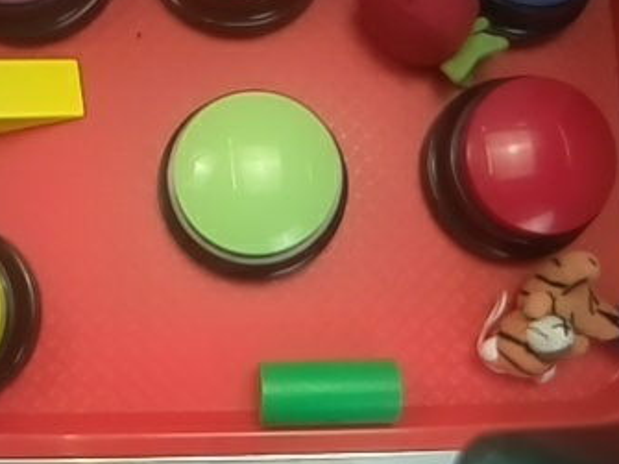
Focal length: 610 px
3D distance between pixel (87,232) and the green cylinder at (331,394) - 14 cm
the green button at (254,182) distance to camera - 26 cm
